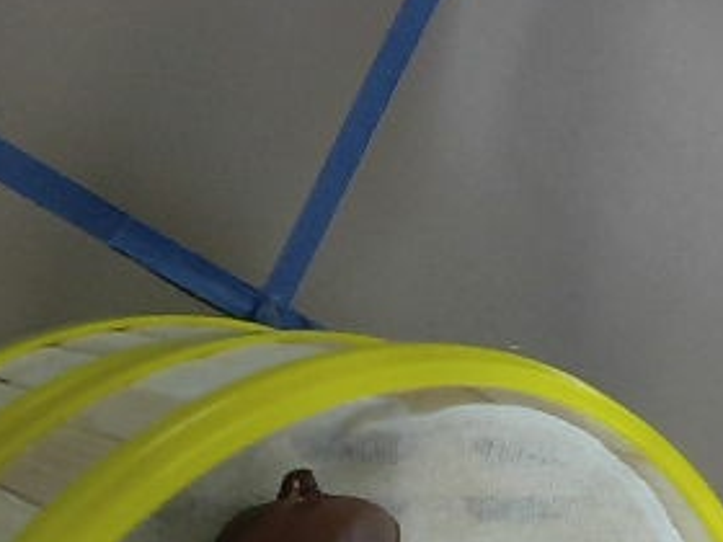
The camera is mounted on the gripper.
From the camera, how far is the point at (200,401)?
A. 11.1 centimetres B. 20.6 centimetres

B. 20.6 centimetres

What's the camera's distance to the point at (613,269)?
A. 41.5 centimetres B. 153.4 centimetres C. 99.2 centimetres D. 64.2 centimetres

A. 41.5 centimetres

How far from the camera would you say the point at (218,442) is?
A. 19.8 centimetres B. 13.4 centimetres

A. 19.8 centimetres

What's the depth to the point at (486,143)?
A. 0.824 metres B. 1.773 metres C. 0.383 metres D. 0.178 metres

C. 0.383 metres

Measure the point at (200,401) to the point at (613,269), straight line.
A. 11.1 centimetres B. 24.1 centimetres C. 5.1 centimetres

B. 24.1 centimetres

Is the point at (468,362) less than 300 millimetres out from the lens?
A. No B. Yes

B. Yes

